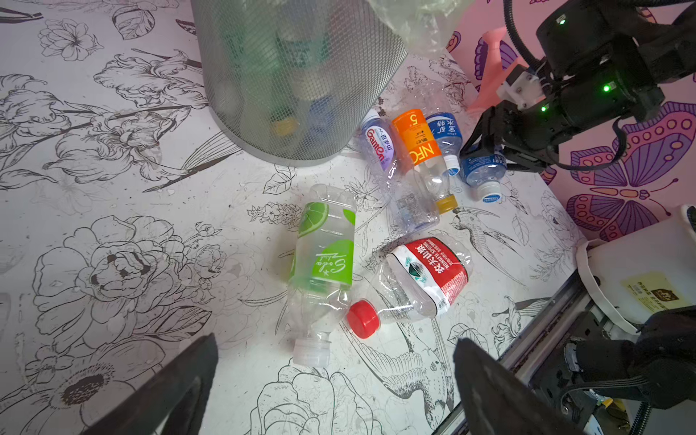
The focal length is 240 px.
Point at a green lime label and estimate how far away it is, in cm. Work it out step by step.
Location: (332, 268)
Edge pixels: (316, 260), (352, 262)
Apparent span = sqrt((352 - 316)^2 + (262 - 260)^2) = 36 px
Physical span: about 3.6 cm
Distance = focal length * physical span / apparent span = 240 * 3.6 / 36 = 24.0 cm
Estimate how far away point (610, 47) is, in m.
0.244
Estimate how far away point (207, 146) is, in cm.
29.4
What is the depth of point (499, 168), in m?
0.389
